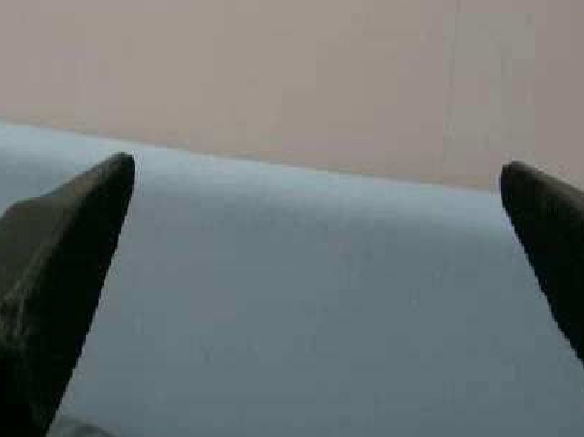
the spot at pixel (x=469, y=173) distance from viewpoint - 45 cm
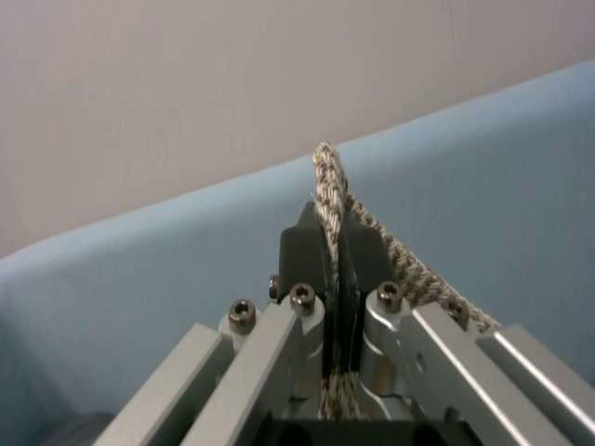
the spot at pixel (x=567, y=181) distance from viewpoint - 45 cm
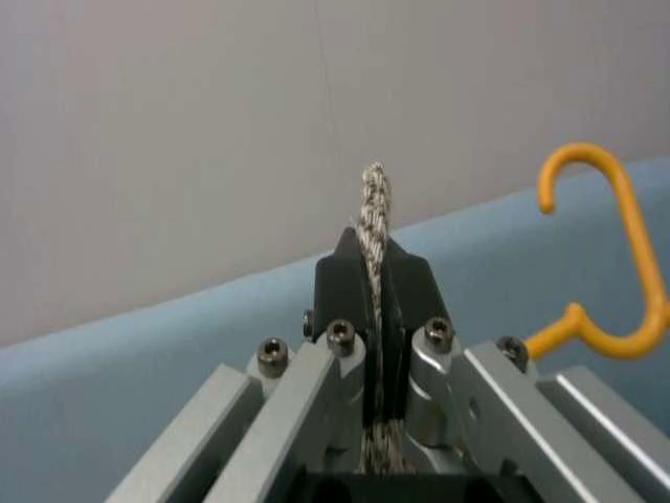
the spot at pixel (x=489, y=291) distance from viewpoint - 59 cm
